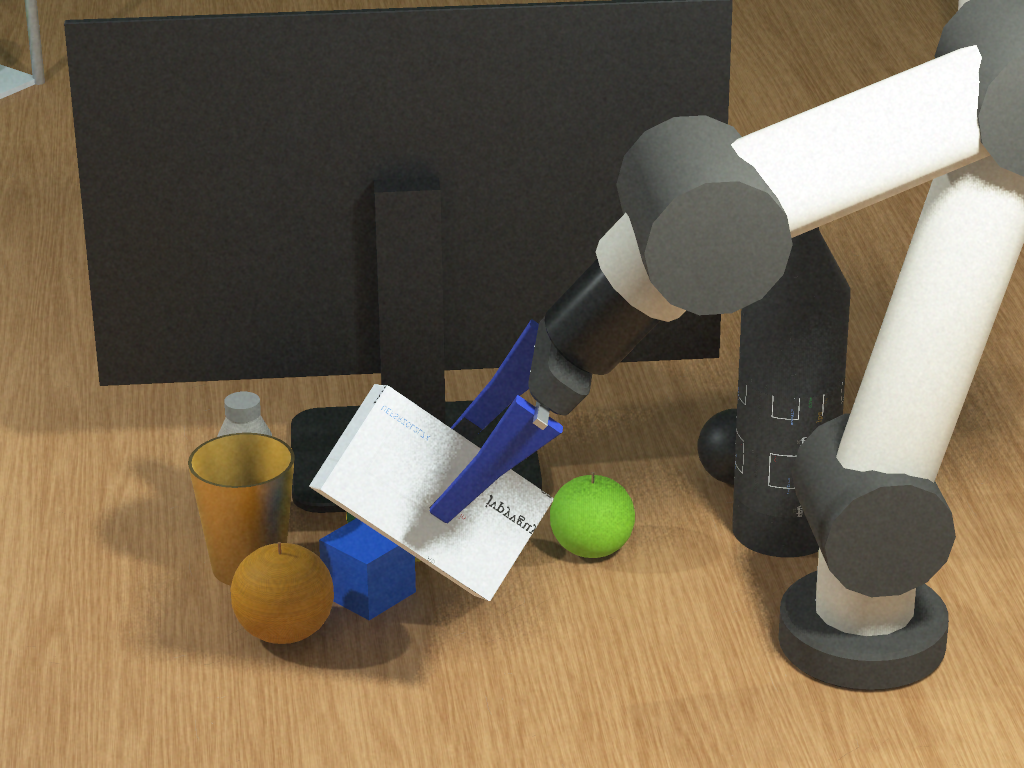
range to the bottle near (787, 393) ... 2.1 m
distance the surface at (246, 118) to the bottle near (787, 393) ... 0.5 m
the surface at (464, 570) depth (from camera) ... 1.9 m
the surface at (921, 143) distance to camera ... 1.8 m
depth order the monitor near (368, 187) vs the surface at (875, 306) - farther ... the surface at (875, 306)
